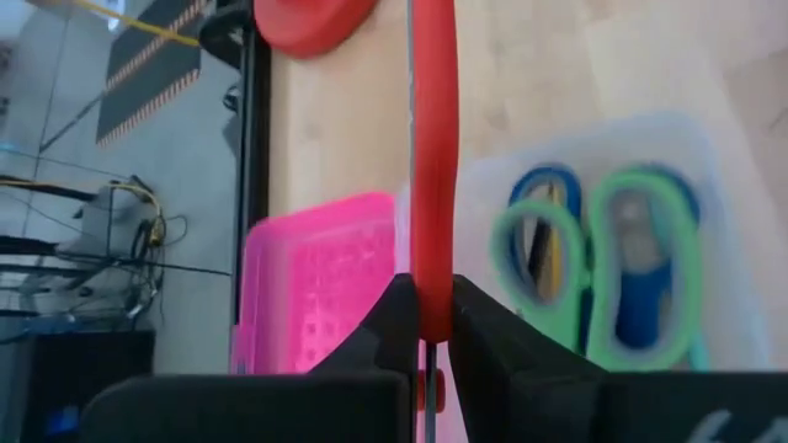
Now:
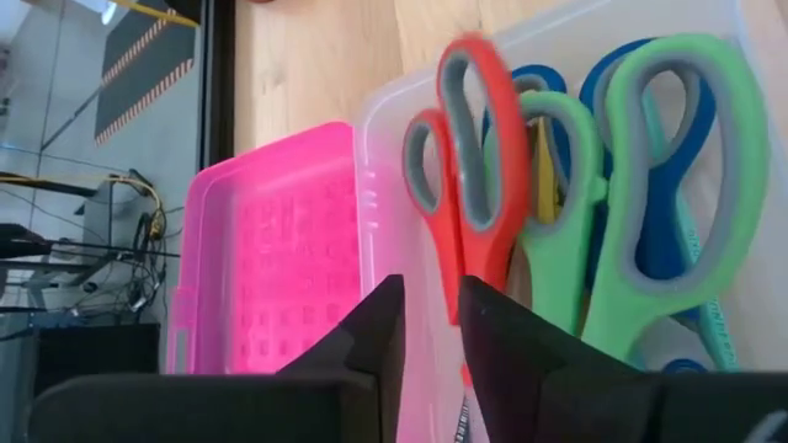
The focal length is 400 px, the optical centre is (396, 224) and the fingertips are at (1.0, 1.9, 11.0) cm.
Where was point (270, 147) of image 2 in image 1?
[316, 208]
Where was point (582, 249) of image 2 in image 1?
[575, 324]
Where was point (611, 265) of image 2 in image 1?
[597, 338]
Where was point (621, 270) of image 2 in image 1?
[604, 342]
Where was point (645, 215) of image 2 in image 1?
[621, 301]
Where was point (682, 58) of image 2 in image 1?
[642, 191]
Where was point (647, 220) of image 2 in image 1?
[624, 309]
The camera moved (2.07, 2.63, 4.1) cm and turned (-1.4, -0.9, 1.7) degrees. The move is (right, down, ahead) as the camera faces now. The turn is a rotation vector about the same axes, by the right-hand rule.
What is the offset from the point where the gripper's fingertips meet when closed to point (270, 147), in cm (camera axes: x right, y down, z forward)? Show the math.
Same point in image 1: (316, 208)
Lens distortion: small
With the camera's turn undone = (316, 208) rotated by (1.4, 0.9, -1.7) degrees = (322, 201)
Disparity in y = 201 - 147 = 54 px
Pixels from centre = 201 - 224 = -23 px
Depth = (focal length · move down - pixels from centre · move ahead) / disparity = (400 · 2.63 - (-23) · 4.1) / 54 = (1052 - (-94.3)) / 54 = 1146.3 / 54 = 21.2 cm
Right of the camera = (x - centre x) · depth / focal length = (270 - 396) · 21.2 / 400 = -6.7 cm
Down from the camera = (y - centre y) · depth / focal length = (147 - 224) · 21.2 / 400 = -4.1 cm
Offset = (right, down, depth) - fingertips = (-6.7, -4.1, 21.2) - (1.0, 1.9, 11.0) = (-7.7, -6.0, 10.2) cm
If I closed now, would that point be between the fingertips? no
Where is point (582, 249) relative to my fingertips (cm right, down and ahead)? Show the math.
Same point in image 1: (575, 324)
Lens distortion: small
With the camera's turn undone = (575, 324) rotated by (1.4, 0.9, -1.7) degrees = (584, 309)
Disparity in y = 309 - 249 = 60 px
Pixels from centre = 309 - 224 = 85 px
Depth = (focal length · move down - pixels from centre · move ahead) / disparity = (400 · 2.63 - 85 · 4.1) / 60 = (1052 - 348.5) / 60 = 703.5 / 60 = 11.7 cm
Right of the camera = (x - centre x) · depth / focal length = (582 - 396) · 11.7 / 400 = 5.4 cm
Down from the camera = (y - centre y) · depth / focal length = (249 - 224) · 11.7 / 400 = 0.7 cm
Offset = (right, down, depth) - fingertips = (5.4, 0.7, 11.7) - (1.0, 1.9, 11.0) = (4.4, -1.2, 0.7) cm
If I closed now, would that point be between the fingertips? maybe
